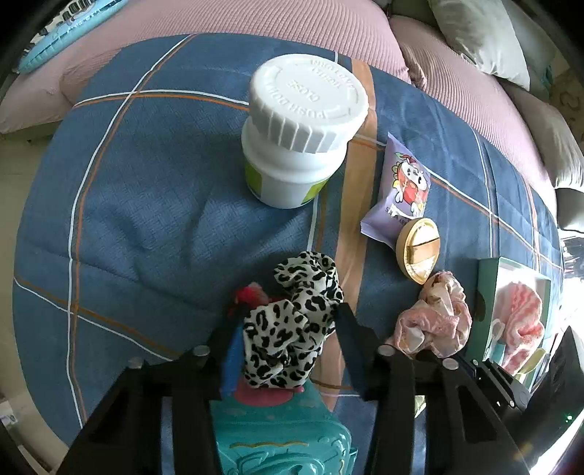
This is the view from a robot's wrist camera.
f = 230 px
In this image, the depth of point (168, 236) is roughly 14.3 cm.
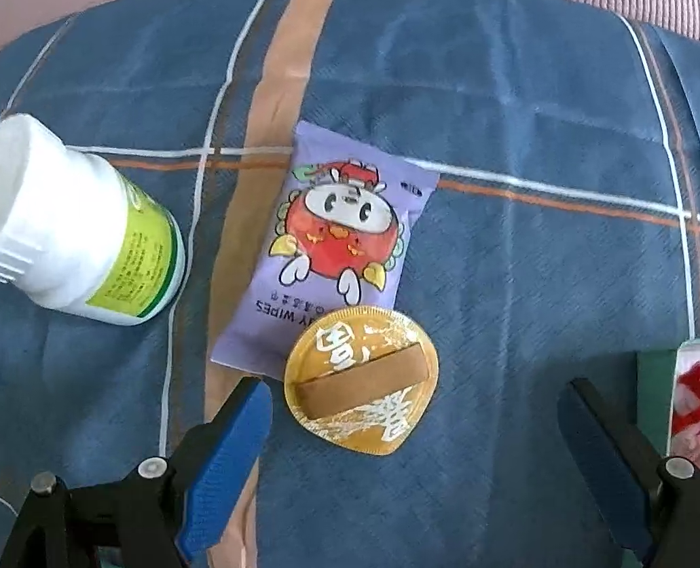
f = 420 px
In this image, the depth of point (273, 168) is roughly 17.7 cm.
